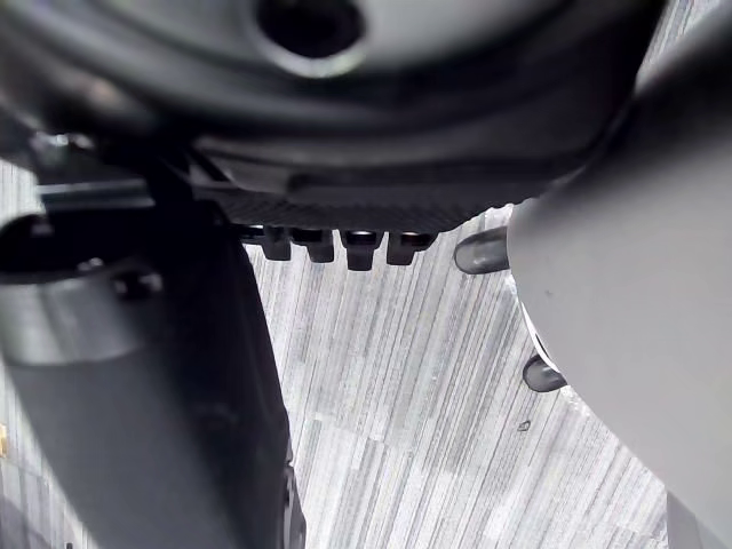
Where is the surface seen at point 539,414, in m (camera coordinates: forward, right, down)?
(0.604, 0.289, 0.233)

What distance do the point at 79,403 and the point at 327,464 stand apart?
2.469 feet

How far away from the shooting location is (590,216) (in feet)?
0.217

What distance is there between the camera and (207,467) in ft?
0.214

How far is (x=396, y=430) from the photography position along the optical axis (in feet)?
2.183

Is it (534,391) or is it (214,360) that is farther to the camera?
(534,391)

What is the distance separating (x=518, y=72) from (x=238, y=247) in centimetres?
5.7

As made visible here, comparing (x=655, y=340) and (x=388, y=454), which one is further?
(x=388, y=454)

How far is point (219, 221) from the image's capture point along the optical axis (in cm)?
6.6

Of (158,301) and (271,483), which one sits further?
(271,483)

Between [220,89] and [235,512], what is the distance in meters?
0.078

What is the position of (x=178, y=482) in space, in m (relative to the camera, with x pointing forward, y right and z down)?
(0.063, -0.035, 0.037)

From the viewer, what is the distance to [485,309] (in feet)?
1.910

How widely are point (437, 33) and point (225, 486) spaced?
0.277 feet

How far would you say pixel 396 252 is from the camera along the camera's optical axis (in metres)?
0.125

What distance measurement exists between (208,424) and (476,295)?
55.5 centimetres

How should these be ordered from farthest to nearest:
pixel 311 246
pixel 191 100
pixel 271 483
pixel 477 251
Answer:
pixel 477 251
pixel 311 246
pixel 271 483
pixel 191 100

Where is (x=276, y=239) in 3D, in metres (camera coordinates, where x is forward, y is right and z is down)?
(0.118, -0.033, -0.014)

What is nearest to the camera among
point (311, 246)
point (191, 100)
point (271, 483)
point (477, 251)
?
point (191, 100)

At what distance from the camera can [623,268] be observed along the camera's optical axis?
0.062m

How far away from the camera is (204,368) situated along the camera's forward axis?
0.062 meters

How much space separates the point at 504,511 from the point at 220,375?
30.48 inches

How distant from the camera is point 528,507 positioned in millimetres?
643
